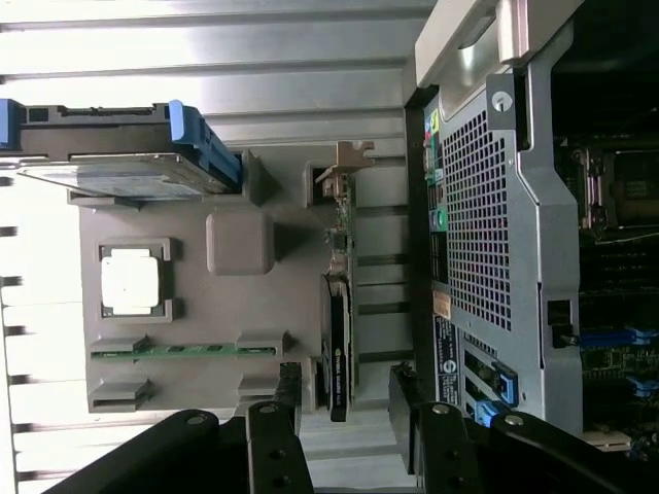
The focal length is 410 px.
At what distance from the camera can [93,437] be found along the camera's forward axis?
328 millimetres

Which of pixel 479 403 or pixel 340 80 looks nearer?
pixel 479 403

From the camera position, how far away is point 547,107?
0.176 meters

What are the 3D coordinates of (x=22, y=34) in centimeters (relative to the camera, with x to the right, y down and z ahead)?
(-24.4, -17.3, 31.9)

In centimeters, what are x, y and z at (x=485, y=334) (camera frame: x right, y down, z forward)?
(8.5, 4.5, 21.9)

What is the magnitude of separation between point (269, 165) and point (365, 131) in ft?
0.267

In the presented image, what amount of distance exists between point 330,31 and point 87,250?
259mm

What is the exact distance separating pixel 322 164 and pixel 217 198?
78 mm

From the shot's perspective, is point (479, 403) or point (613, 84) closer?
point (479, 403)

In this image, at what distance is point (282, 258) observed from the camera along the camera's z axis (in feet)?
1.060

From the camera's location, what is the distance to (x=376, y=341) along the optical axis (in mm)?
331

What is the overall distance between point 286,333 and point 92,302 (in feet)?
0.503

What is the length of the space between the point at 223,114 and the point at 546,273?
0.864 feet

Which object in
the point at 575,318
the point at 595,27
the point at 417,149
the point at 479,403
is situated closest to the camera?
the point at 575,318

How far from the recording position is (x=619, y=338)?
0.313 meters

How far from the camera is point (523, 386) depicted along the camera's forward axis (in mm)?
179

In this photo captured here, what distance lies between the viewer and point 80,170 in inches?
7.46

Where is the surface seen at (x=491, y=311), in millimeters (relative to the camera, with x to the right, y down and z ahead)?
(84, 31, 209)

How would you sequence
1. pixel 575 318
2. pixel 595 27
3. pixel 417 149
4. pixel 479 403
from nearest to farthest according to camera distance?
pixel 575 318 → pixel 479 403 → pixel 595 27 → pixel 417 149

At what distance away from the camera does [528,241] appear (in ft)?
0.556

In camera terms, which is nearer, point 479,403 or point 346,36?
point 479,403

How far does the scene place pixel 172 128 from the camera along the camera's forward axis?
0.528ft

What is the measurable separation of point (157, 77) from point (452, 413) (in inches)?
13.01
